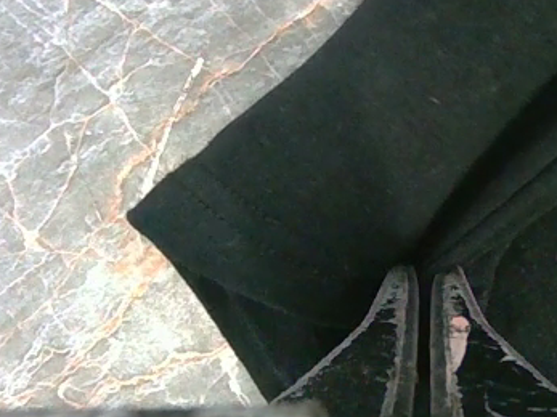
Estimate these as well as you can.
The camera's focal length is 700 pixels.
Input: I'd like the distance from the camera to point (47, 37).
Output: approx. 15.5 centimetres
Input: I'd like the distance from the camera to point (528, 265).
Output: approx. 15.0 centimetres
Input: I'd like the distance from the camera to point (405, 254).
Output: approx. 15.2 centimetres
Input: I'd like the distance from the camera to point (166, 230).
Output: approx. 15.3 centimetres
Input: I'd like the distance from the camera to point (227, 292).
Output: approx. 15.6 centimetres
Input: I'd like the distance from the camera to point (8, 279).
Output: approx. 16.3 centimetres
